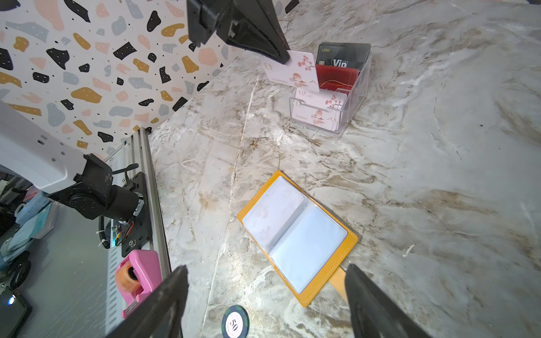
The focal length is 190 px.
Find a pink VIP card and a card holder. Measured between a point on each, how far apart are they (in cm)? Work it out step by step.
Pink VIP card: pixel (296, 74), depth ≈ 24.4 cm
Card holder: pixel (305, 242), depth ≈ 25.4 cm
Difference in the image plane ≈ 20.6 cm
Depth difference = 25.4 - 24.4 = 1.0 cm
Total distance = √(difference in the image plane² + depth difference²) = √(20.6² + 1.0²) = 20.6 cm
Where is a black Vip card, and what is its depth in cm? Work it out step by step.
Pixel: (344, 54)
Edge pixels: (318, 50), (367, 57)
Size in the image = √((367 - 318)² + (57 - 50)²) = 49 px
True size ≈ 8.3 cm
Depth = focal length × true size / size in the image = 190 × 8.3 / 49 = 32.2 cm
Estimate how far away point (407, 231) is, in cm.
22.2
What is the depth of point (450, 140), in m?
0.248
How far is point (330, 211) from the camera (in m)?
0.268
